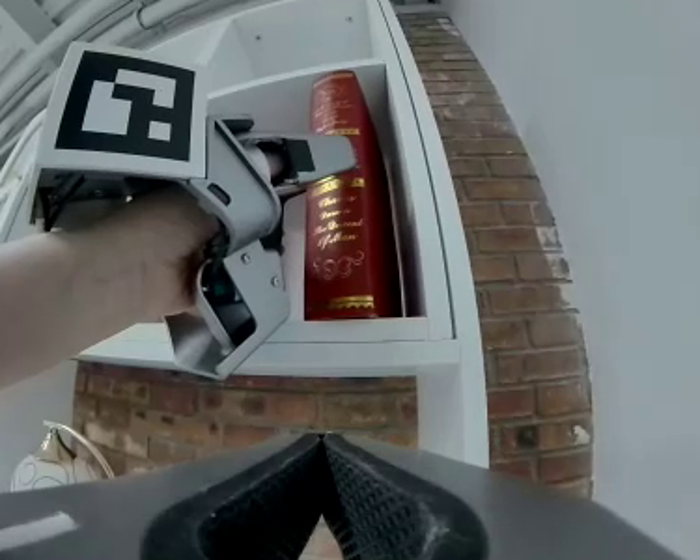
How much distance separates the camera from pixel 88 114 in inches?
2.70

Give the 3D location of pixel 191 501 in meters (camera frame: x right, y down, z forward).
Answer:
(-0.037, 0.054, 0.051)

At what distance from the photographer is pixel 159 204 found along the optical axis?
11.4 centimetres

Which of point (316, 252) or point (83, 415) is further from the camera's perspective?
point (83, 415)

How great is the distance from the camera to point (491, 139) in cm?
60.5

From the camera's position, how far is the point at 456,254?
19.1cm

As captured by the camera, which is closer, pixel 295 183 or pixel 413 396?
pixel 295 183

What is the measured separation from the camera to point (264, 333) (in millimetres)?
140

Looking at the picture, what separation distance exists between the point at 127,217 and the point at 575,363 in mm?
611

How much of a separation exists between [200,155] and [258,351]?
0.423ft

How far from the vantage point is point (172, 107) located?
0.092 m

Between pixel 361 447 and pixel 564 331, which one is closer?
pixel 361 447

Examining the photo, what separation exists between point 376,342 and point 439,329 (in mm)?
41

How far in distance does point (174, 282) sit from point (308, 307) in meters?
0.091

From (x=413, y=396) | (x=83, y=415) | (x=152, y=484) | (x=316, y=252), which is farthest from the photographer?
(x=83, y=415)

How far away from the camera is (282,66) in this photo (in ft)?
1.715

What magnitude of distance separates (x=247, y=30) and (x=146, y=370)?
740 millimetres

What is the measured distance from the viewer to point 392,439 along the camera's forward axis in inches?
16.27

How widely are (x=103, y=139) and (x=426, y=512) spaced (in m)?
0.150

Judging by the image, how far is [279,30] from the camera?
1.470 feet

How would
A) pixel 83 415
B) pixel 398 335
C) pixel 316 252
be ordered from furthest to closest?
pixel 83 415, pixel 316 252, pixel 398 335

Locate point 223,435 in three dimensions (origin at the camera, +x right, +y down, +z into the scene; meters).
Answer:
(-0.228, 0.286, 0.444)

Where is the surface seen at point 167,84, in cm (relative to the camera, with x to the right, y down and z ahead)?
(-7.4, -8.3, 9.1)
